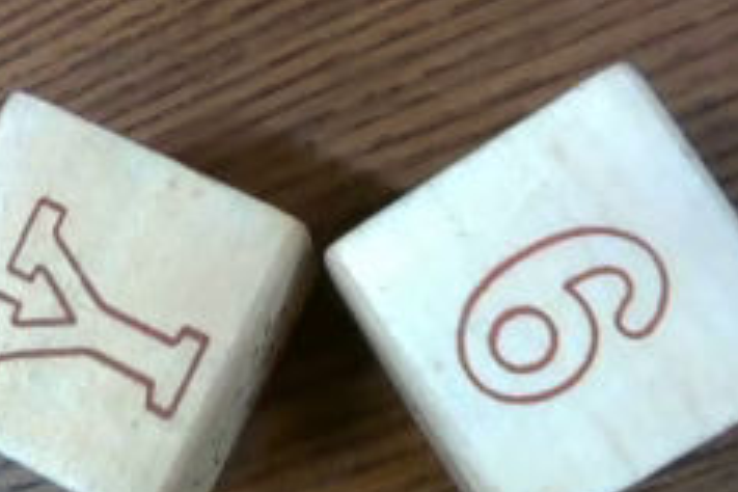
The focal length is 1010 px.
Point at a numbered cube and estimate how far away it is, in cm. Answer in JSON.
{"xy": [565, 294], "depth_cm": 8.2}
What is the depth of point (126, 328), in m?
0.088
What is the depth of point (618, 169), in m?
0.082
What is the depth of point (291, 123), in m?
0.116
